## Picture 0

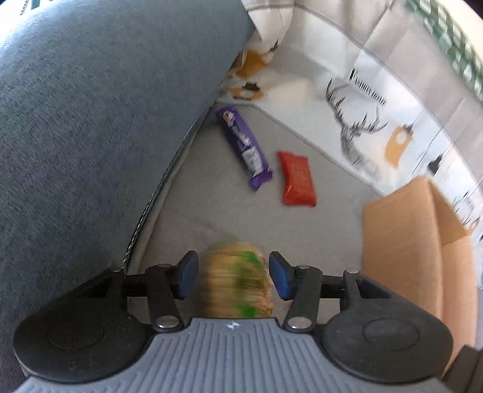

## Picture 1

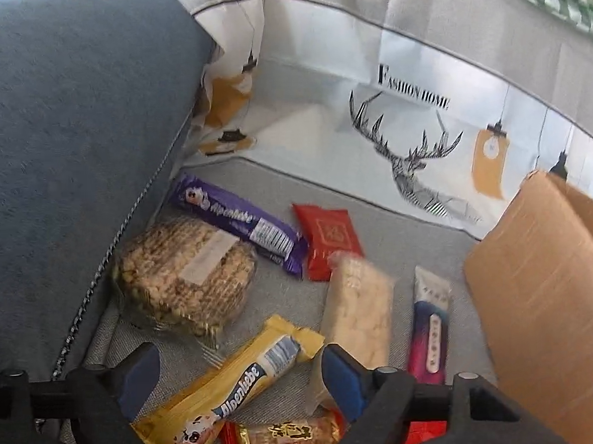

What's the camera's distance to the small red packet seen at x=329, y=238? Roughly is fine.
11 inches
